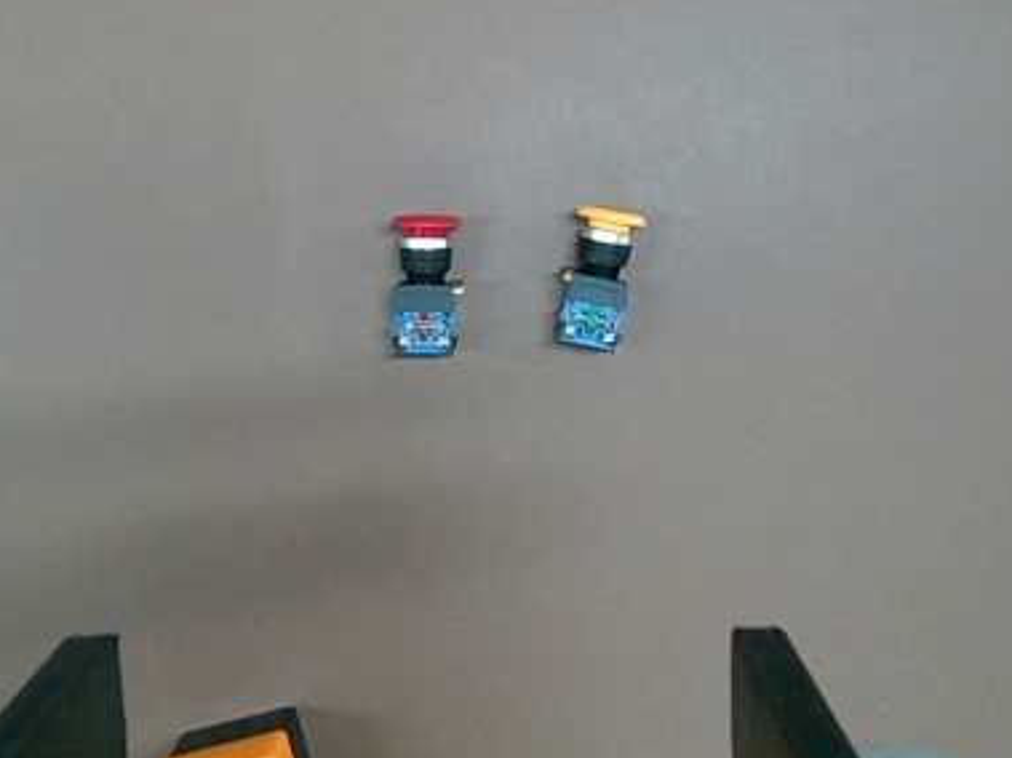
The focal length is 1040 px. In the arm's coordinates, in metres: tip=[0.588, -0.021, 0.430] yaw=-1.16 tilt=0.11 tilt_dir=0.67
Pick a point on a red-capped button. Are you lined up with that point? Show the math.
Red-capped button: at (420, 222)
Spot straight below the gripper: (490, 367)
Offset right in the image ≈ -0.038 m
Offset up in the image ≈ 0.083 m
Image right, in the arm's axes = (cos(yaw), sin(yaw)) = (cos(-1.16), sin(-1.16)) = (0.399, -0.917)
Image up, in the arm's axes = (-sin(yaw), cos(yaw)) = (0.917, 0.399)
Move = offset right × image right + offset up × image up = -0.038 × (0.399, -0.917) + 0.083 × (0.917, 0.399) = (0.061, 0.068) m
Target = tip + move = (0.588, -0.021) + (0.061, 0.068) = (0.649, 0.047) m
Length of the move = √(0.061² + 0.068²) = 0.091 m
Lined up (within 0.02 m)? 0.091 ≥ 0.02, so no
